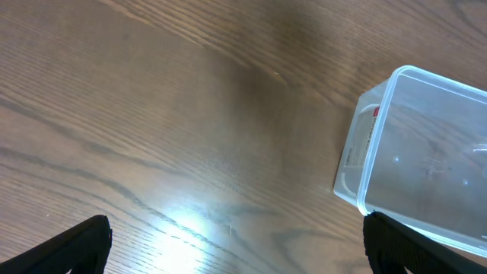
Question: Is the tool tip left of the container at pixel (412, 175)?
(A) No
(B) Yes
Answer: (B)

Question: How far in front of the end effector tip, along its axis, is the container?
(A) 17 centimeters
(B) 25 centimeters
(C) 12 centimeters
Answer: (B)

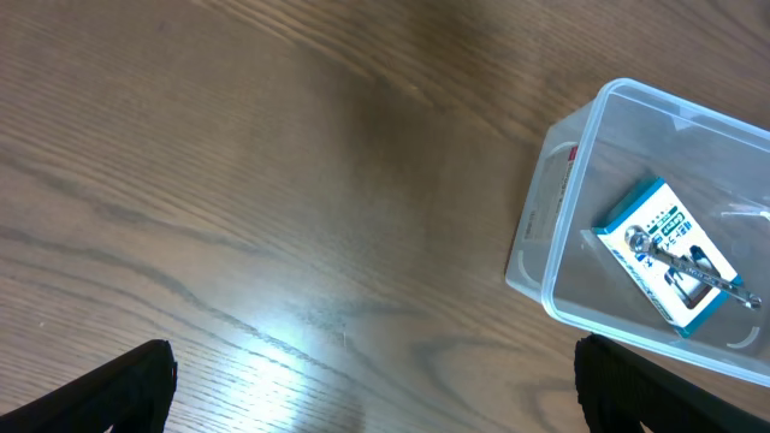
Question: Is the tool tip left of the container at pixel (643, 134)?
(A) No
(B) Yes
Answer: (B)

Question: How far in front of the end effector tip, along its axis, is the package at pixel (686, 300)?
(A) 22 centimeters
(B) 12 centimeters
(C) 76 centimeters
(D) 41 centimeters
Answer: (A)

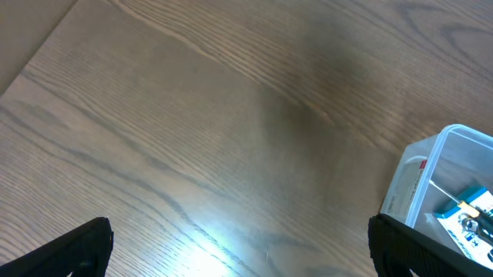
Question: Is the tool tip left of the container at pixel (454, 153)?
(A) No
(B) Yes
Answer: (B)

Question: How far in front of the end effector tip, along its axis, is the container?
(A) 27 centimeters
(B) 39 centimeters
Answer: (A)

